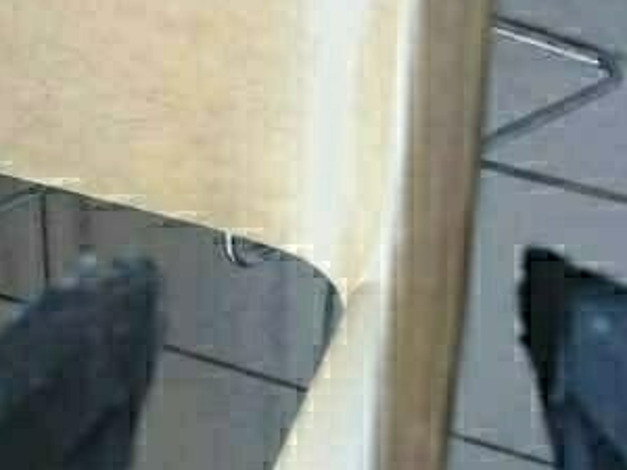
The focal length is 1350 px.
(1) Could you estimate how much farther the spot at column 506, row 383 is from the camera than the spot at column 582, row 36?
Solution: 0.18 metres
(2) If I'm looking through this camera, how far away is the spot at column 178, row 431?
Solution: 1.32 metres
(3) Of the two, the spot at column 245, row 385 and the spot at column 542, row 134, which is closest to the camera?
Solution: The spot at column 542, row 134
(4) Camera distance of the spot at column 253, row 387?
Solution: 1.26 metres
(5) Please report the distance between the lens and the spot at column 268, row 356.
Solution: 1.23 metres
